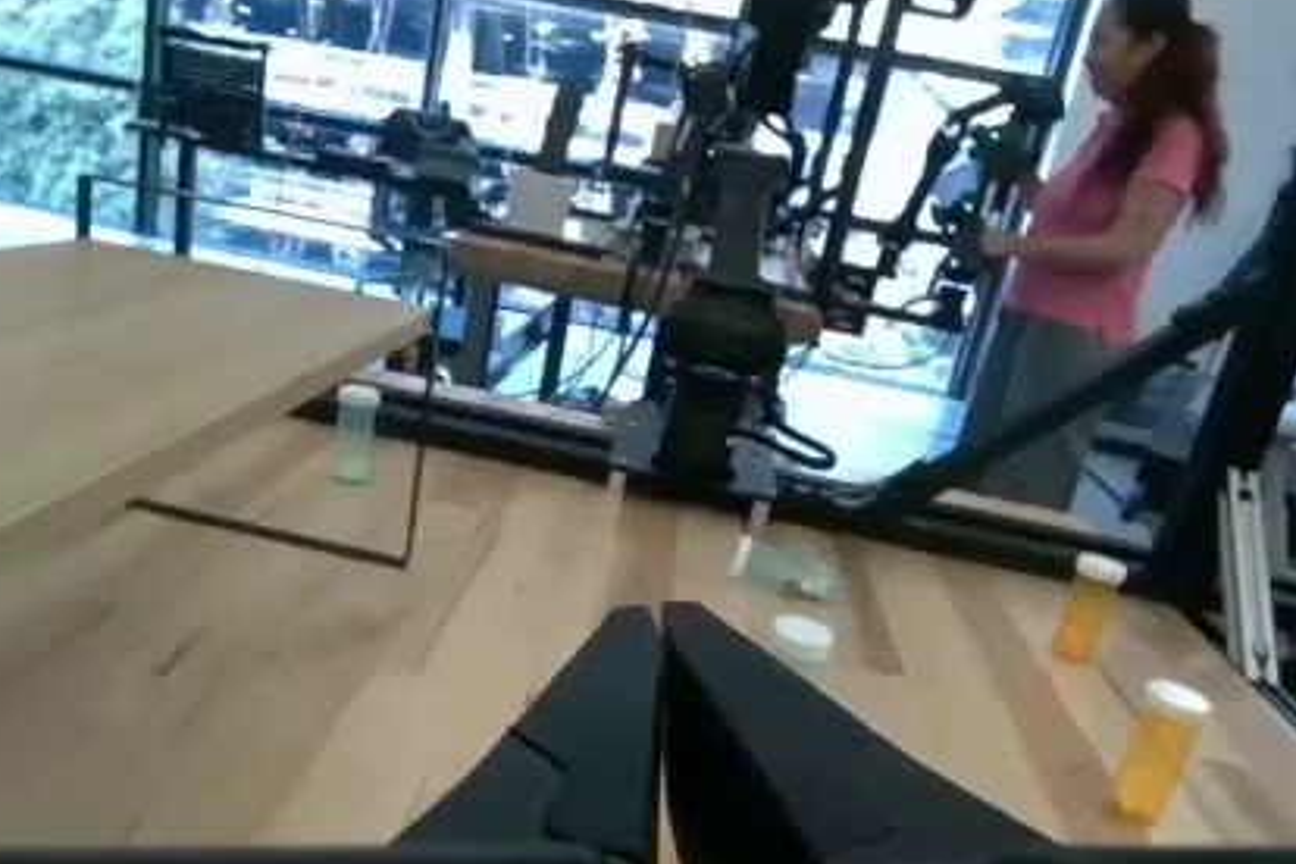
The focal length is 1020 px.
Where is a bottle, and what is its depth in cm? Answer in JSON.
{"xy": [1172, 702], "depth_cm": 44.2}
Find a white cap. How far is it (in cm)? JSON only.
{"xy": [1103, 571], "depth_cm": 60.9}
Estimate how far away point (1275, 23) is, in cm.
397.6
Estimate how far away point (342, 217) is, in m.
4.078
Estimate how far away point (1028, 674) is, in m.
0.586
